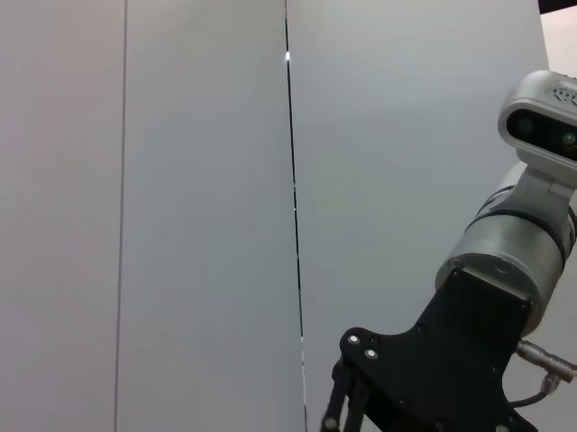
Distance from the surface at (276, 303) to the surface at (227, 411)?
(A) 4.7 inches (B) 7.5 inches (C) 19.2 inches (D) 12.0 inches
(B)
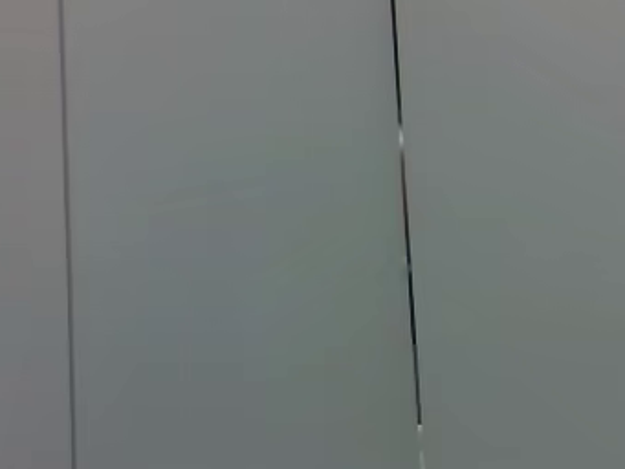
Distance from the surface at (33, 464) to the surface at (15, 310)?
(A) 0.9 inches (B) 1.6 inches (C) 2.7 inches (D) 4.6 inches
(C)
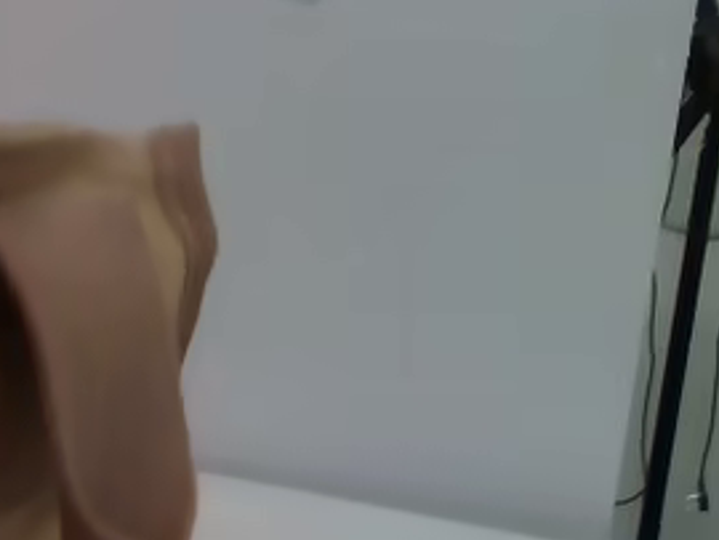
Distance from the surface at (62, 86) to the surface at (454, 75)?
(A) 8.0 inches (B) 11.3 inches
(A)
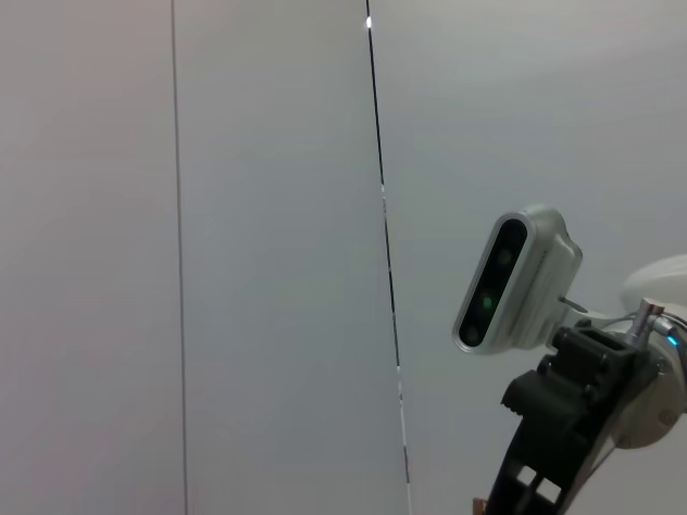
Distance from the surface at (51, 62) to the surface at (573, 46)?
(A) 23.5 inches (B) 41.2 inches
(A)
